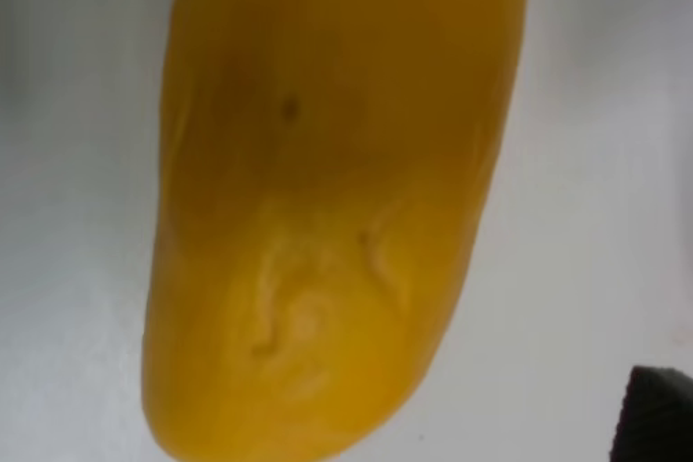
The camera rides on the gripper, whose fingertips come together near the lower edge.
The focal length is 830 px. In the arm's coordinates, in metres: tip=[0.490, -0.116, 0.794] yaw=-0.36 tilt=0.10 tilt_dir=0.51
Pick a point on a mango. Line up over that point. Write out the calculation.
Mango: pixel (345, 38)
Where the gripper would land: (274, 406)
Offset right in the image ≈ 0.009 m
Offset up in the image ≈ 0.056 m
Image right, in the arm's axes = (cos(yaw), sin(yaw)) = (cos(-0.36), sin(-0.36)) = (0.936, -0.352)
Image up, in the arm's axes = (-sin(yaw), cos(yaw)) = (0.352, 0.936)
Move = offset right · image right + offset up · image up = 0.009 · (0.936, -0.352) + 0.056 · (0.352, 0.936) = (0.028, 0.049) m
New position = tip + move = (0.490, -0.116) + (0.028, 0.049) = (0.518, -0.067) m
Length of the move = √(0.028² + 0.049²) = 0.056 m
Lined up before moving (within 0.02 m)? 0.056 ≥ 0.02, so no
